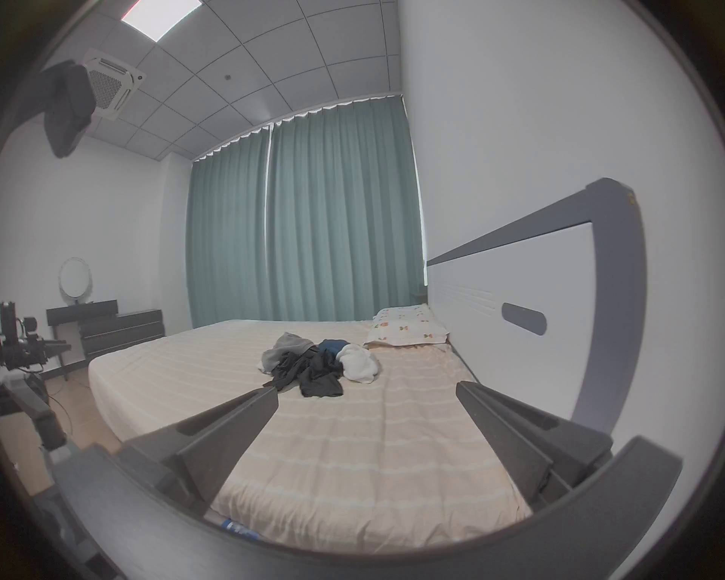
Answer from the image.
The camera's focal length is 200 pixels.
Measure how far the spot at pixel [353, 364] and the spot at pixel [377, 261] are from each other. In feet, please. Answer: 4.5
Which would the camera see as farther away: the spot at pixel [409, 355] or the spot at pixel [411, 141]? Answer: spot at pixel [411, 141]
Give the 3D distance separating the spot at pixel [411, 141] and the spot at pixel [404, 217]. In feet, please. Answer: 2.9
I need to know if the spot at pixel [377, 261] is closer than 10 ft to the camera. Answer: Yes.
